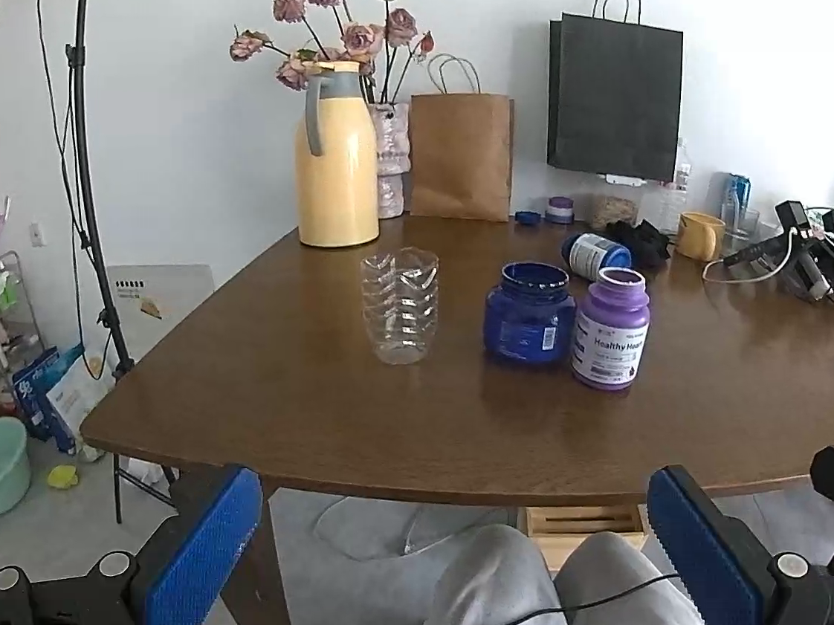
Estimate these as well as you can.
Input: Which horizontal direction in the image must a gripper holding the yellow jug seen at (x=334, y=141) go to deliver it to the blue jar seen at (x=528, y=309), right or left?
Output: right
Input: After trading the spots of the blue jar and the yellow jug, which way would the blue jar have moved in the picture, right or left?
Output: left
Input: Scanning the photo bottom row first and moving up, which gets encountered later, the yellow jug or the purple-lidded bottle seen at (x=614, y=313)?
Output: the yellow jug
Input: If you index the photo as a matrix with rows counted from the top, does the yellow jug sit in a later row than the blue jar?
Output: no
Input: Adding atmospheric haze in post, where far objects fade toward gray, which of the purple-lidded bottle seen at (x=614, y=313) or the cup would fade more toward gray?
Output: the cup
Input: If a cord tied at the lens exactly reached the blue jar, would it be too short for the yellow jug?
Output: yes
